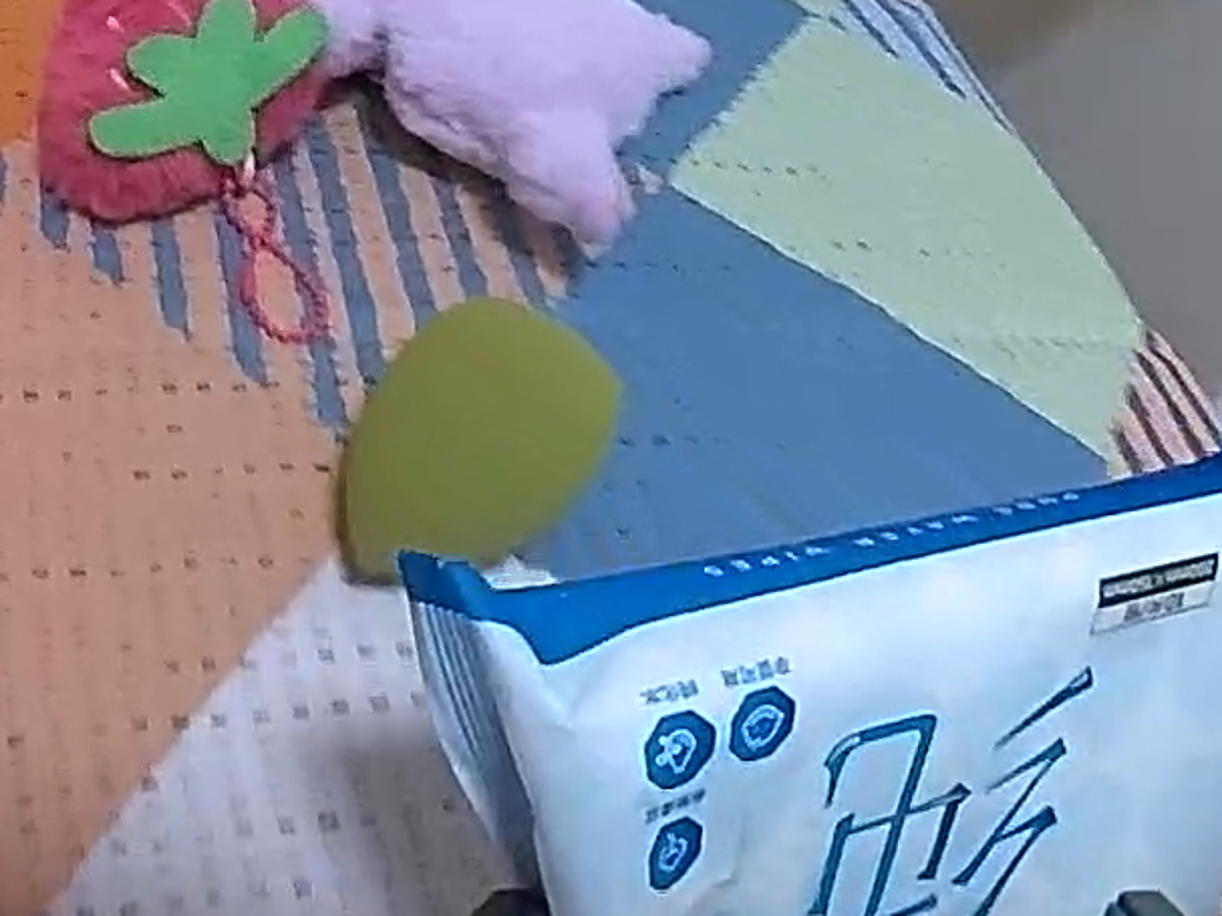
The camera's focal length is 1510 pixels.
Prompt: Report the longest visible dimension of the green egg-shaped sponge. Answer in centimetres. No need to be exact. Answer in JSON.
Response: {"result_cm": 5}

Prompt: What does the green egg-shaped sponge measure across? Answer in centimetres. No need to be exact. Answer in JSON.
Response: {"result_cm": 4}

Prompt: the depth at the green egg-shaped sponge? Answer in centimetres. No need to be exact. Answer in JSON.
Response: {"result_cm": 24}

